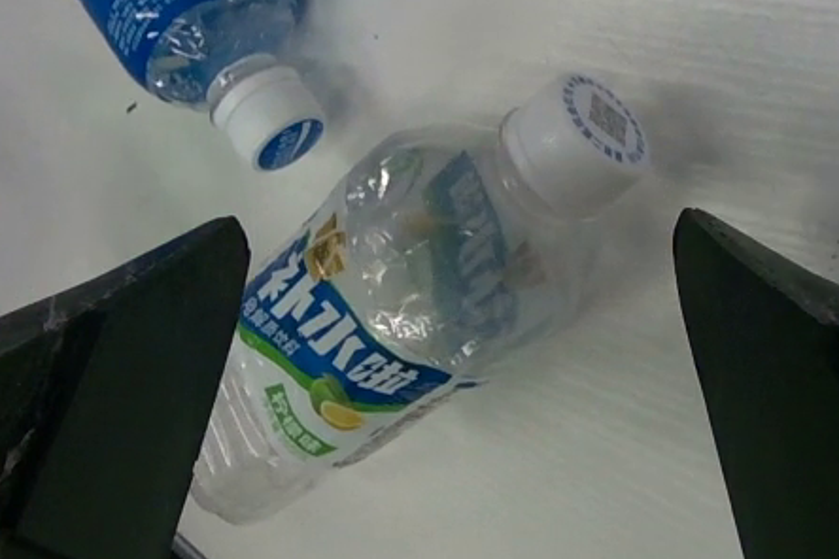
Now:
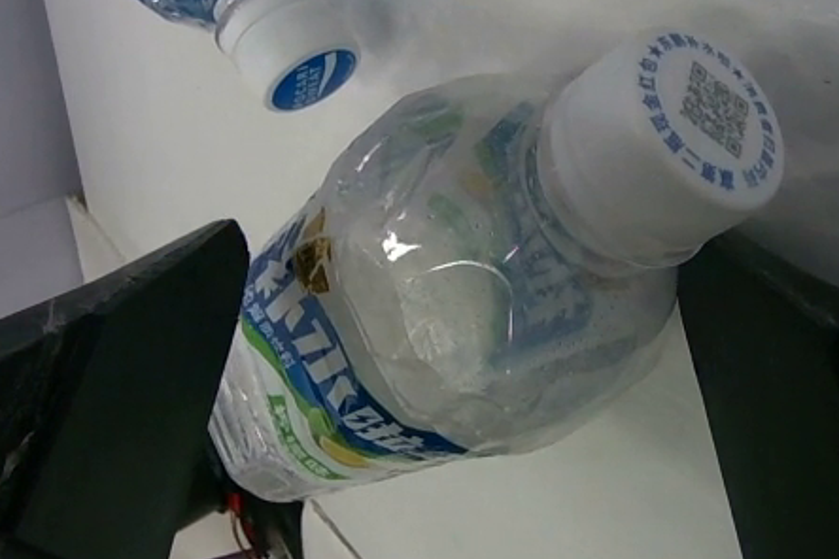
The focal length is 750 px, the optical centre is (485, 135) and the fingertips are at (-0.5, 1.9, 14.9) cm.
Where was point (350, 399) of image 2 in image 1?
[358, 353]
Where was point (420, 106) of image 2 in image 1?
[405, 139]
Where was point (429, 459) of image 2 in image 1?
[414, 403]
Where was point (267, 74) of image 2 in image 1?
[257, 137]
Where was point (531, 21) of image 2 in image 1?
[464, 92]
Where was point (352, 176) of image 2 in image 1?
[360, 187]
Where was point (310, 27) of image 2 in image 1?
[293, 100]
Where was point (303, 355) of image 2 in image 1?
[309, 336]
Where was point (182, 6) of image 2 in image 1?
[180, 88]
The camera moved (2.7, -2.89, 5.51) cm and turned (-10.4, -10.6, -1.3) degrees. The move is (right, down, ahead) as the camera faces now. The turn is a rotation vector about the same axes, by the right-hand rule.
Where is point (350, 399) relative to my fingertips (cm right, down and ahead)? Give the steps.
In image 1: (358, 353)
Lens distortion: small
Without the rotation = (358, 353) rotated by (10.4, 10.6, 1.3) degrees = (497, 208)
Disparity in y = 208 − 399 = -191 px
Pixels from centre = 208 − 135 = 73 px
Depth = (focal length × move down − pixels from centre × move ahead) ÷ disparity = (750 × (-2.89) − 73 × 5.51) ÷ (-191) = (-2167.5 − 402.23) ÷ (-191) = -2569.73 ÷ (-191) = 13.5 cm
Right of the camera = (x − centre x) × depth ÷ focal length = (350 − 485) × 13.5 ÷ 750 = -2.4 cm
Down from the camera = (y − centre y) × depth ÷ focal length = (399 − 135) × 13.5 ÷ 750 = 4.8 cm
Offset = (right, down, depth) − fingertips = (-2.4, 4.8, 13.5) − (-0.5, 1.9, 14.9) = (-1.9, 2.9, -1.4) cm
Would closing now pinch that exact spot? maybe
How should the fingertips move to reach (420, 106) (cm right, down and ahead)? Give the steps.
In image 1: (405, 139)
Lens distortion: small
Without the rotation = (405, 139) rotated by (10.4, 10.6, 1.3) degrees = (546, 1)
Disparity in x = 546 − 420 = 126 px
Pixels from centre = 546 − 485 = 61 px
Depth = (focal length × move right − pixels from centre × move ahead) ÷ disparity = (750 × 2.7 − 61 × 5.51) ÷ 126 = (2025 − 336.11) ÷ 126 = 1688.89 ÷ 126 = 13.4 cm
Right of the camera = (x − centre x) × depth ÷ focal length = (420 − 485) × 13.4 ÷ 750 = -1.2 cm
Down from the camera = (y − centre y) × depth ÷ focal length = (106 − 135) × 13.4 ÷ 750 = -0.5 cm
Offset = (right, down, depth) − fingertips = (-1.2, -0.5, 13.4) − (-0.5, 1.9, 14.9) = (-0.7, -2.4, -1.5) cm
Would closing now pinch that exact spot? no
